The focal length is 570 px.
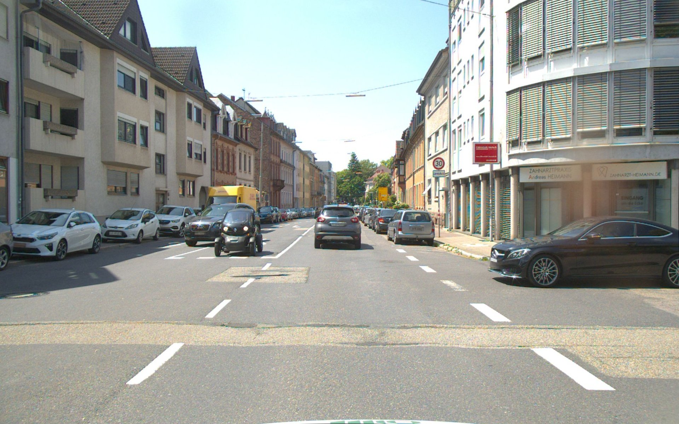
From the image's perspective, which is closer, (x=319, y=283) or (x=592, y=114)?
(x=319, y=283)

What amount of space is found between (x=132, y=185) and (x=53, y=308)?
89.0 feet

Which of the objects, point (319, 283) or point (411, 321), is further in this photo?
point (319, 283)

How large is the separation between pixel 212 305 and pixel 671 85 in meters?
15.1

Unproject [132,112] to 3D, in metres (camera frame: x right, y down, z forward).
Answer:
(-12.19, -5.27, 32.82)

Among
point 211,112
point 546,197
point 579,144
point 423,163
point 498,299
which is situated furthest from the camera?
point 211,112

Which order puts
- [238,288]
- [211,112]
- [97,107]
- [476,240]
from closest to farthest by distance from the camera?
[238,288] < [476,240] < [97,107] < [211,112]

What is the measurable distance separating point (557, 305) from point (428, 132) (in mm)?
35130

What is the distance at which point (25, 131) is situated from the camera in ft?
76.8

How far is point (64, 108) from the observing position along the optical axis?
27.9 metres

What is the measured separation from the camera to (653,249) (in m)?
11.7

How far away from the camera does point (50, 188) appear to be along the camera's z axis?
1077 inches

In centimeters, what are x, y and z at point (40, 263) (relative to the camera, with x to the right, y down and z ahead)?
(-861, 149, 1617)

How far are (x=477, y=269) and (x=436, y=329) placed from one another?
7.64 metres

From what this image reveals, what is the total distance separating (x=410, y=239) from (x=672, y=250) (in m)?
13.6

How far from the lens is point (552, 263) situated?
1156 cm

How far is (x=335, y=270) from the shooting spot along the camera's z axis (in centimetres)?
1396

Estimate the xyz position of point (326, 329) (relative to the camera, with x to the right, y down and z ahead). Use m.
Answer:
(-0.24, 1.47, 7.33)

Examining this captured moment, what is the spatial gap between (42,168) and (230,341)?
23985mm

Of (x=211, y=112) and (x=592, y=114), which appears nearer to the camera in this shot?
(x=592, y=114)

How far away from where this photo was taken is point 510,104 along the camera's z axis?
67.5 ft

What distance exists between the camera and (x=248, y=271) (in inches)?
538

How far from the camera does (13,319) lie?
796 centimetres
